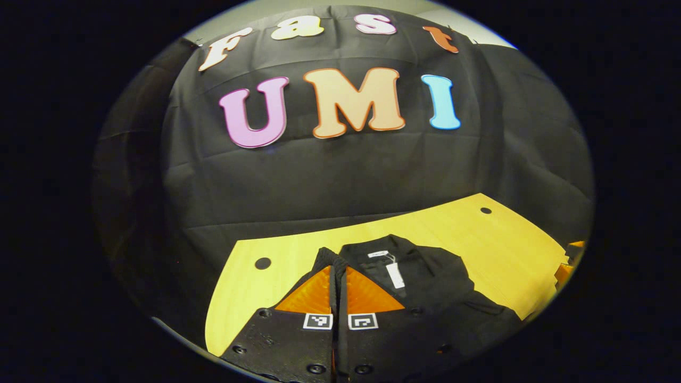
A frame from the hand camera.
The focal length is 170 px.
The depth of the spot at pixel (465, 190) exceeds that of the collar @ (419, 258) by 29 centimeters.
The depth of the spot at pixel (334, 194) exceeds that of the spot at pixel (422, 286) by 37 centimeters.
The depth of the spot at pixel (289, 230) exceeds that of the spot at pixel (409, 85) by 21 centimeters.
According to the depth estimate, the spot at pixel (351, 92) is 48 centimeters from the camera.
